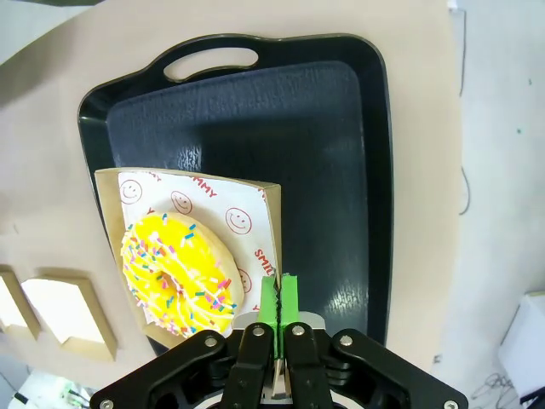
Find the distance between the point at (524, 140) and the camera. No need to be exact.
98 cm
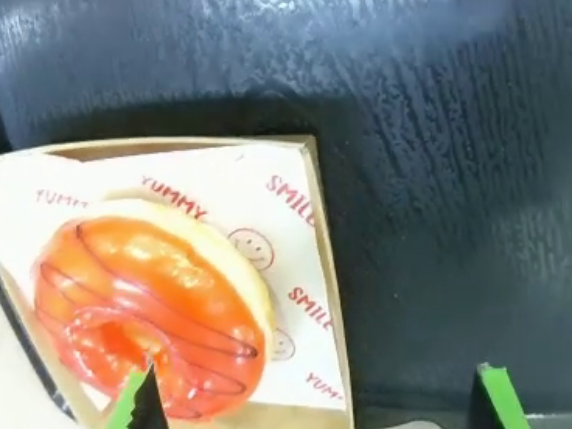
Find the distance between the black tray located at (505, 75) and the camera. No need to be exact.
14 cm
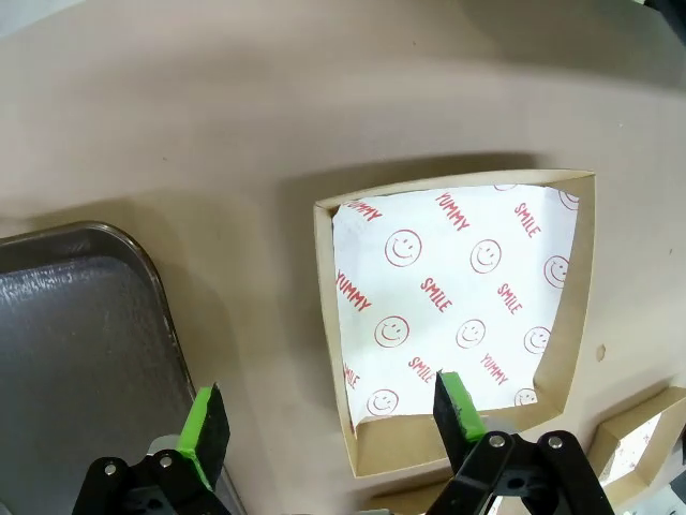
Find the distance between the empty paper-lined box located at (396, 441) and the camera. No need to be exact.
20 cm
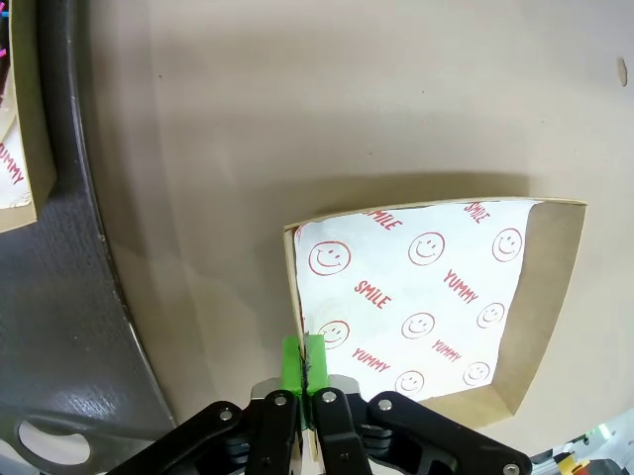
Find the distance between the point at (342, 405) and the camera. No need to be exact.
9 cm
